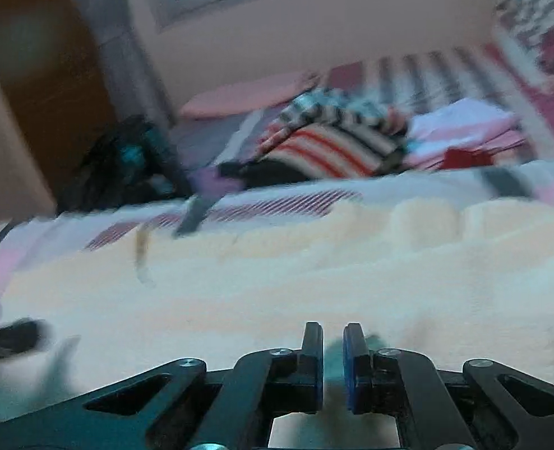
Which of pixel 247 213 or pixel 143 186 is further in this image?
pixel 143 186

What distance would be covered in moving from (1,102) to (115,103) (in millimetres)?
984

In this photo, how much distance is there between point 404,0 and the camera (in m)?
1.413

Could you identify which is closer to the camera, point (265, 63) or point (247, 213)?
point (247, 213)

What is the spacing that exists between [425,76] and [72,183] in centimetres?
108.1

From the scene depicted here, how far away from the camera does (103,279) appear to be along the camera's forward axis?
0.282 metres

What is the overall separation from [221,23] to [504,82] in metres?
1.165

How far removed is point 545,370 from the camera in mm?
131

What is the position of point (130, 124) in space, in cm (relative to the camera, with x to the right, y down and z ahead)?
(-32.0, -21.5, 84.6)

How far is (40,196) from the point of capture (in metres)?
2.358

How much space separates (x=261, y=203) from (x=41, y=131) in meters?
2.294

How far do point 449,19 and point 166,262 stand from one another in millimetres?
1589

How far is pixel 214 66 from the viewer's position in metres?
1.731

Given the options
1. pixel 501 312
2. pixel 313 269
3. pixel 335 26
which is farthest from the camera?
pixel 335 26

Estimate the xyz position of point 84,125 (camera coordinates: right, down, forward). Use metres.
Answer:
(-1.017, -0.514, 1.980)

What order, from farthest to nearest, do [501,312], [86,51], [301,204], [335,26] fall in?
1. [86,51]
2. [335,26]
3. [301,204]
4. [501,312]

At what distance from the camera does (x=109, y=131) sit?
0.844 meters

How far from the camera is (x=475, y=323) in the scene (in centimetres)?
16.2

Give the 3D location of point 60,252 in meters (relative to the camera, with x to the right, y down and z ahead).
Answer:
(-0.202, 0.024, 0.351)

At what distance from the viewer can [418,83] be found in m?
1.195

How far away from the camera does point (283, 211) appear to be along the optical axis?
0.288 m

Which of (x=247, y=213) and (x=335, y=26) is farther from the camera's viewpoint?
(x=335, y=26)

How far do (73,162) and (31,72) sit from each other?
575 mm
